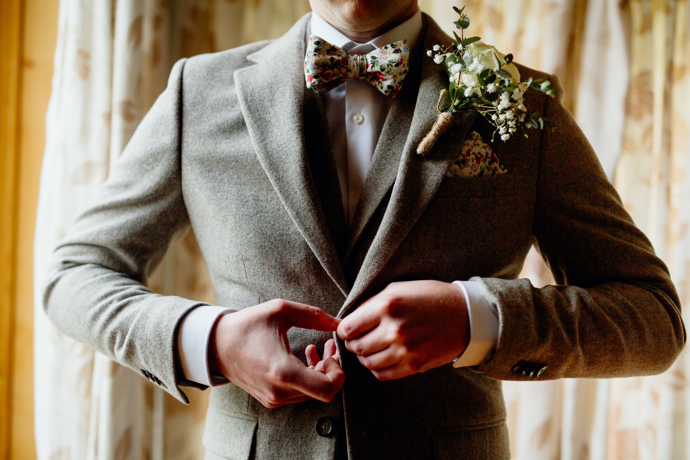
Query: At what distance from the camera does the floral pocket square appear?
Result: 0.647 m.
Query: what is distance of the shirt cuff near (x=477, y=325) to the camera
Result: 0.584 m.
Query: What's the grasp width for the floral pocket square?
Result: 0.053 m.
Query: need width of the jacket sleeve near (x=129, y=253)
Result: 0.177 m.
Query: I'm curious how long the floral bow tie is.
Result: 0.117 m.
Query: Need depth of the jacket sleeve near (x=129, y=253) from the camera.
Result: 0.693 m.
